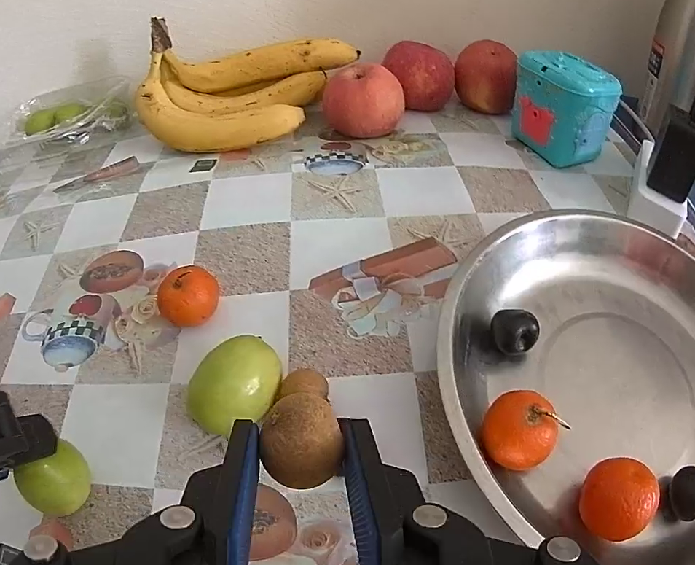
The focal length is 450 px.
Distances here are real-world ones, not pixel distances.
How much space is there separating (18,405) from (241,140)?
10.82 inches

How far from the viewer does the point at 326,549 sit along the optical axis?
16.7 cm

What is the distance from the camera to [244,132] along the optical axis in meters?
0.364

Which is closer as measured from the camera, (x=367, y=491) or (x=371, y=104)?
(x=367, y=491)

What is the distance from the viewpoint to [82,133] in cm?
35.8

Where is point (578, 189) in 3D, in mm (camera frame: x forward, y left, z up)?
(334, -195, 80)

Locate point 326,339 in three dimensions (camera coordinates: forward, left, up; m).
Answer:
(0.242, 0.012, -0.031)

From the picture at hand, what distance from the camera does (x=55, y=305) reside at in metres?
0.266

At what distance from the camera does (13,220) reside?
33.5 cm

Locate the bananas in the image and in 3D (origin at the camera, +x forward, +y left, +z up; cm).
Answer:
(240, 102), at (38.9, 9.6, 17.1)

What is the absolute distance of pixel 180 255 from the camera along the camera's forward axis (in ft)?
0.953

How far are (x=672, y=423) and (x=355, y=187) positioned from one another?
0.881 feet

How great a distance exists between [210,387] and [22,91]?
0.525 m

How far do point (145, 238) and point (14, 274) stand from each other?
0.123 metres

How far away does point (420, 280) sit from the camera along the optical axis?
0.880 ft

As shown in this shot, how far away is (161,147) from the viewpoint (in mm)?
402

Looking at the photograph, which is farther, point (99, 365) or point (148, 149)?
point (148, 149)

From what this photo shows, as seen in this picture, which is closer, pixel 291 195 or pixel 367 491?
pixel 367 491
